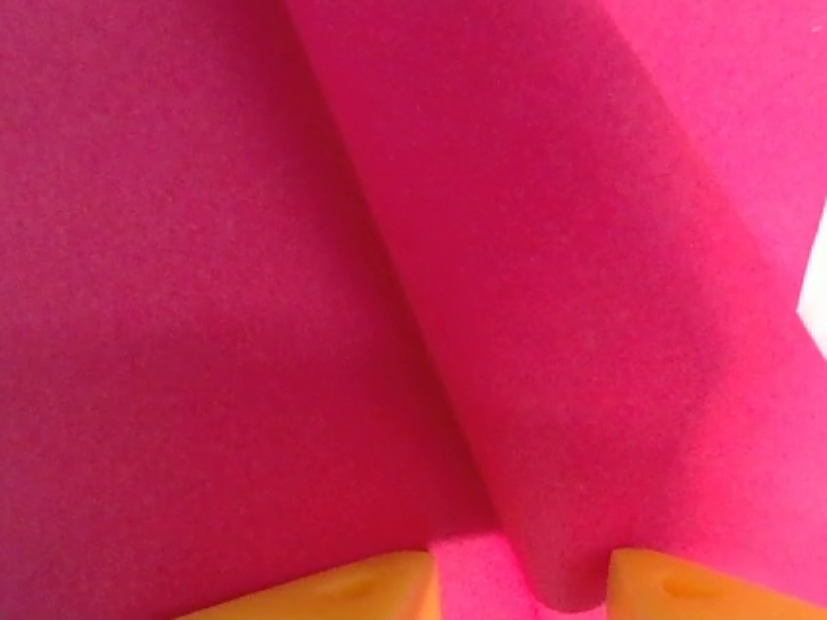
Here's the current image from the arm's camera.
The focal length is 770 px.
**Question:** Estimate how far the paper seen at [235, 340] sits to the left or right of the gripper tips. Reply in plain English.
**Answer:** 1.0 inches to the left or so.

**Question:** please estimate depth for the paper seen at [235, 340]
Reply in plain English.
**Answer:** 2.7 inches from the camera.

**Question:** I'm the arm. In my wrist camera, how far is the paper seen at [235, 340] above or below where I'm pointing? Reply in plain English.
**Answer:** Looks like 1.5 inches up.

